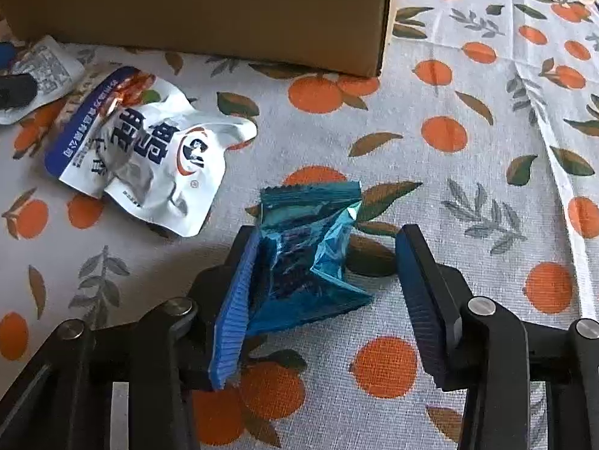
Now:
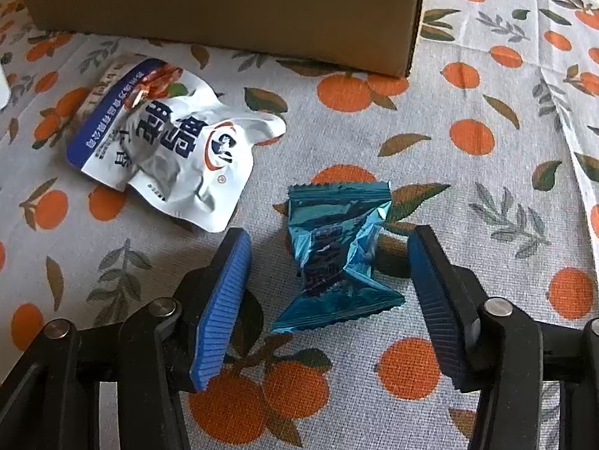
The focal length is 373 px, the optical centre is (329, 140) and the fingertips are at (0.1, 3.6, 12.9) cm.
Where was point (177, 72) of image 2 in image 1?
[150, 79]
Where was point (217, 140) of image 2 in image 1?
[189, 145]
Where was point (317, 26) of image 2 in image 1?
[287, 29]
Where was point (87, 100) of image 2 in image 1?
[64, 110]
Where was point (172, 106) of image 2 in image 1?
[144, 113]
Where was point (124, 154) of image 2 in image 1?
[100, 162]
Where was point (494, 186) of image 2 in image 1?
[467, 182]
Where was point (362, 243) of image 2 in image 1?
[331, 244]
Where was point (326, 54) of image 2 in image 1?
[297, 56]
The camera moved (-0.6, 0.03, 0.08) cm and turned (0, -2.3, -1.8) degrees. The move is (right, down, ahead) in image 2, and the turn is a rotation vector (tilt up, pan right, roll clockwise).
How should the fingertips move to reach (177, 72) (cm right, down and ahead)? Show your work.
Match in image 1: (150, 79)
Lens distortion: too large to triangulate
Estimated depth ≈ 16.3 cm
Right of the camera ≈ -7.1 cm
Down from the camera ≈ -3.2 cm
Offset = (right, down, depth) − fingertips = (-7.1, -3.2, 16.3) − (0.1, 3.6, 12.9) = (-7.2, -6.8, 3.4) cm
Would the fingertips close on that exact spot? no
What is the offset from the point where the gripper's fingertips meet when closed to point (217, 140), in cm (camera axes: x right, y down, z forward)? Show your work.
Match in image 1: (189, 145)
Lens distortion: too large to triangulate
Estimated depth ≈ 13.6 cm
Right of the camera = (x − centre x) × depth / focal length = (217 − 329) × 13.6 / 373 = -4.1 cm
Down from the camera = (y − centre y) × depth / focal length = (140 − 140) × 13.6 / 373 = 0.0 cm
Offset = (right, down, depth) − fingertips = (-4.1, 0.0, 13.6) − (0.1, 3.6, 12.9) = (-4.2, -3.6, 0.7) cm
Would the fingertips close on that exact spot? no
